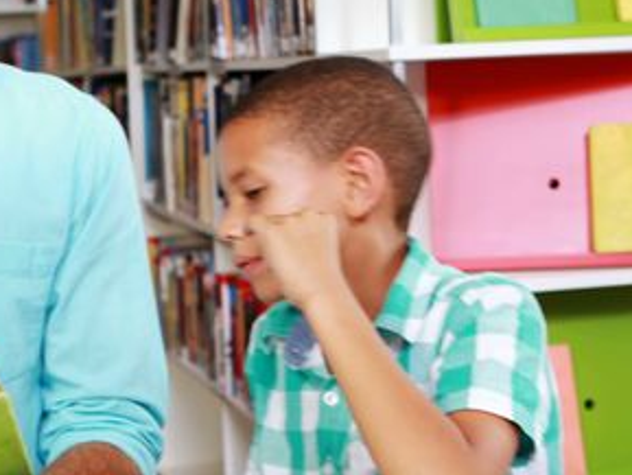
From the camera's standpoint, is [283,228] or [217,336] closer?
[283,228]

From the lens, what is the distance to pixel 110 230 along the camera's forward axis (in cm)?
144

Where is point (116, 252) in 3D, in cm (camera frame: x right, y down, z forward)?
(-19, 1, 144)

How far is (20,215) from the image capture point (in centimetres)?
141

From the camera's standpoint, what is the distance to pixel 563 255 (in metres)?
2.26

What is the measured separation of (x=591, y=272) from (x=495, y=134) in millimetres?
246

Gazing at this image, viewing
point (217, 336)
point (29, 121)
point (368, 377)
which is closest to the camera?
point (368, 377)

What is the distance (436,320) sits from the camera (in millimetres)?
1448

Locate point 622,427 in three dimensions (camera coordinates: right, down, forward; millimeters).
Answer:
(464, 289, 2308)

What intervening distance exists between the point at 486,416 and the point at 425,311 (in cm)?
21

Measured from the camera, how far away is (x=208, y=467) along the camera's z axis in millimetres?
3953

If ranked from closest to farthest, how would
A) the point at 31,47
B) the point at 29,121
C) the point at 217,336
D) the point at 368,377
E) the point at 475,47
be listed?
the point at 368,377 → the point at 29,121 → the point at 475,47 → the point at 217,336 → the point at 31,47

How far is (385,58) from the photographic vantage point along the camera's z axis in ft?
6.75

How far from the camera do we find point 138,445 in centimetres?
138

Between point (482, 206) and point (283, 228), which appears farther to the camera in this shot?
point (482, 206)

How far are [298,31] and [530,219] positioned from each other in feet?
1.86

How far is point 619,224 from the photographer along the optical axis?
2269 mm

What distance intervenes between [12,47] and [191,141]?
3.85m

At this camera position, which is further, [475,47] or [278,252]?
[475,47]

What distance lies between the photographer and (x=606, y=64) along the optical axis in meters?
2.29

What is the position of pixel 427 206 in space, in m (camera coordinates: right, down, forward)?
(0.16, -0.05, 2.23)

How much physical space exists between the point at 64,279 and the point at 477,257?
3.13ft

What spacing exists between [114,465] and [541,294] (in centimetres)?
112
